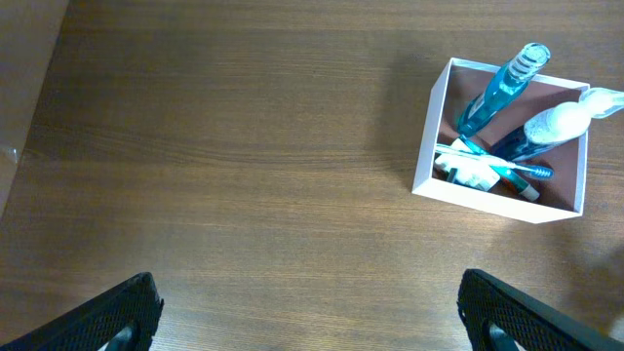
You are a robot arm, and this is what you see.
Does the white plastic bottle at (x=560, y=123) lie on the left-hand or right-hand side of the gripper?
right
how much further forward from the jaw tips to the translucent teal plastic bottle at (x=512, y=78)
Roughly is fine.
about 0.33 m
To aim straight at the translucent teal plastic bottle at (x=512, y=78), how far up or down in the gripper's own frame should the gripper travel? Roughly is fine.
0.01 m up
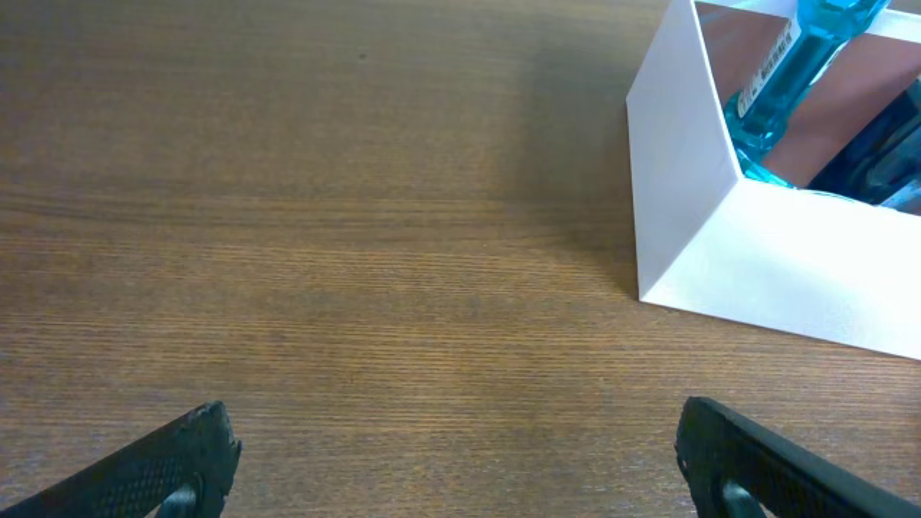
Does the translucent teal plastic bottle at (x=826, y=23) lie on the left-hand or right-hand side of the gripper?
right
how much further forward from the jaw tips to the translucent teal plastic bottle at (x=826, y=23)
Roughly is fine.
about 0.20 m
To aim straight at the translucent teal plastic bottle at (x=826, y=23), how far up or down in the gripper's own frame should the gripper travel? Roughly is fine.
0.08 m up
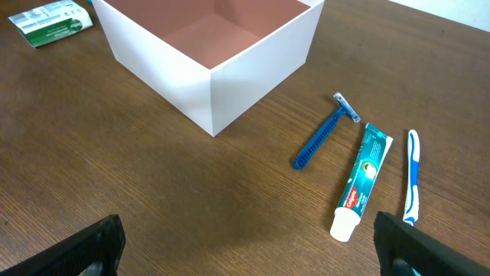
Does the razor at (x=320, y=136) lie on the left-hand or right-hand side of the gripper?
right
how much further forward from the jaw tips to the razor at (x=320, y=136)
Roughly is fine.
about 0.19 m
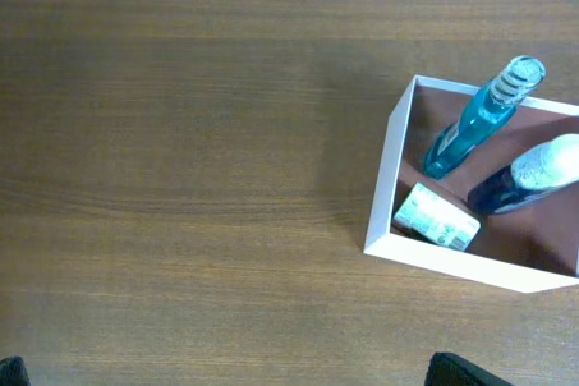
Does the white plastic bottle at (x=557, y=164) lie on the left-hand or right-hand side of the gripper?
right
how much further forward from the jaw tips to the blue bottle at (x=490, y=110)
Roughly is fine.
about 0.34 m
